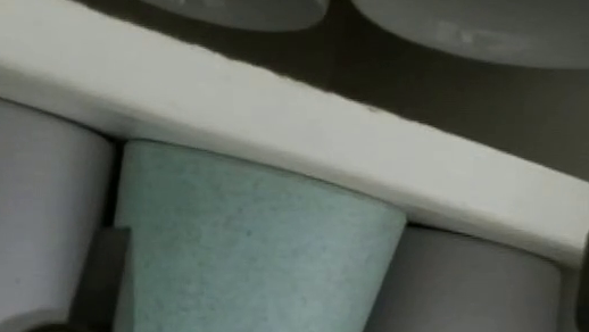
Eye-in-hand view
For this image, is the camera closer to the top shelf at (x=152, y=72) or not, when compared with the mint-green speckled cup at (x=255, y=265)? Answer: Yes
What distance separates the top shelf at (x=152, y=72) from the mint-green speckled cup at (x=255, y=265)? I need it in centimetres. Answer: 6.4
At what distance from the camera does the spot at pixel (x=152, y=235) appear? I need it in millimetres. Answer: 224
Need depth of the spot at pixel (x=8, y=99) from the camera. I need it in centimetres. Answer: 22.2
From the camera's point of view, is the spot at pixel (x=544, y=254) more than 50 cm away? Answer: No
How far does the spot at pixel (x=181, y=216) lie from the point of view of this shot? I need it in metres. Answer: 0.220
